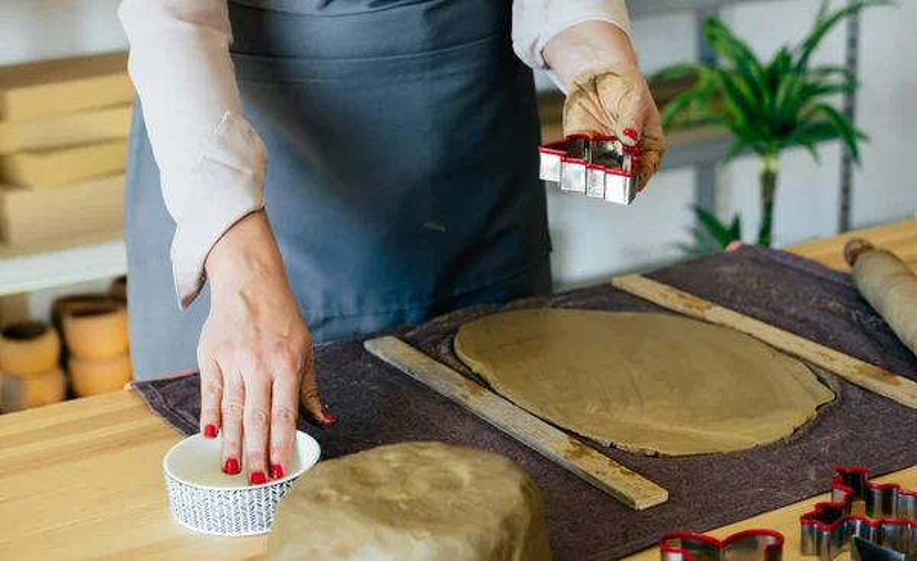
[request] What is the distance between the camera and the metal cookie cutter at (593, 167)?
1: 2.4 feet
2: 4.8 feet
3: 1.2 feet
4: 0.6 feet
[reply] 2: 4.8 feet
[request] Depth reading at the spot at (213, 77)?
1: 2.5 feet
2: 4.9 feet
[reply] 2: 4.9 feet
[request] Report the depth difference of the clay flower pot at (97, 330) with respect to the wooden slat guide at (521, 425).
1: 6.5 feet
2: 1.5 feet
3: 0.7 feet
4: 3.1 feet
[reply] 4: 3.1 feet
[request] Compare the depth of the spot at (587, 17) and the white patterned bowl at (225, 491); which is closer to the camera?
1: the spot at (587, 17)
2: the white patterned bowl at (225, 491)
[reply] 2: the white patterned bowl at (225, 491)
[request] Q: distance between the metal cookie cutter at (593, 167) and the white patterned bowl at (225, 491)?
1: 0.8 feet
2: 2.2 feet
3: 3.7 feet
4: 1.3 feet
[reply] 4: 1.3 feet
